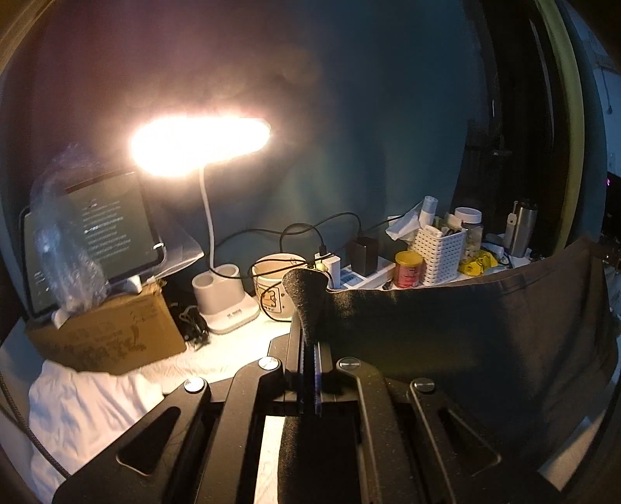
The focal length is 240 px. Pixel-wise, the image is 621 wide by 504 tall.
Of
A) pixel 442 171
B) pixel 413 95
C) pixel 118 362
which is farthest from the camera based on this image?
pixel 442 171

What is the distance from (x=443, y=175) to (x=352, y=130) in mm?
221

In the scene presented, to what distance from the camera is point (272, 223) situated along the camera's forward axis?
0.420m

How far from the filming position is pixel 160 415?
47 millimetres

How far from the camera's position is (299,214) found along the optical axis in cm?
41.4

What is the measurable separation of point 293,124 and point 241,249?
0.781ft

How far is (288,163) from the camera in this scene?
35.3cm

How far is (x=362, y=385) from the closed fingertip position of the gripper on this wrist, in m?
0.067

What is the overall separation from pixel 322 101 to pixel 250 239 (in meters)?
0.268

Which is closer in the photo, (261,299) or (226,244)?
(261,299)

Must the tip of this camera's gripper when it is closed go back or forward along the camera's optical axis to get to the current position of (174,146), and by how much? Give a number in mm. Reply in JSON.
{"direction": "forward", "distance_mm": 70}

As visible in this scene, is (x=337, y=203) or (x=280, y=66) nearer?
(x=280, y=66)

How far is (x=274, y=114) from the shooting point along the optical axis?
0.997ft

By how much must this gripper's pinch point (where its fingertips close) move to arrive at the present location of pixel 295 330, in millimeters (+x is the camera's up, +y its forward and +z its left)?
(2, -28, 6)

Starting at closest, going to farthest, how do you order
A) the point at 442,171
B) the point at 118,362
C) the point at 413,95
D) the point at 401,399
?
the point at 401,399 < the point at 118,362 < the point at 413,95 < the point at 442,171

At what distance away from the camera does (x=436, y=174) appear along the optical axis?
0.415 metres

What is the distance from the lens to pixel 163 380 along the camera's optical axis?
264 millimetres

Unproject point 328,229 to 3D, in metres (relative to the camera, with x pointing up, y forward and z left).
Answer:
(0.049, 0.430, -0.033)

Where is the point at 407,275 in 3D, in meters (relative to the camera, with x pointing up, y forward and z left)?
(-0.036, 0.441, -0.189)

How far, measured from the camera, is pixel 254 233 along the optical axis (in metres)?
0.425

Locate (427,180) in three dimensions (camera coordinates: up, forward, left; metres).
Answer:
(0.152, 0.422, -0.234)

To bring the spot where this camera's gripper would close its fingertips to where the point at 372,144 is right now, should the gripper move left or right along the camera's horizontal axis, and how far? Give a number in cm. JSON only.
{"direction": "right", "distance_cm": 10.5}

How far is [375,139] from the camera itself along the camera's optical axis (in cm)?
35.9

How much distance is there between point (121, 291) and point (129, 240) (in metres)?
0.070

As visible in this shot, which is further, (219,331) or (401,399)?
(219,331)

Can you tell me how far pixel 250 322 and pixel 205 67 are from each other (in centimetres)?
42.2

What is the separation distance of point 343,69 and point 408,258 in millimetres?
364
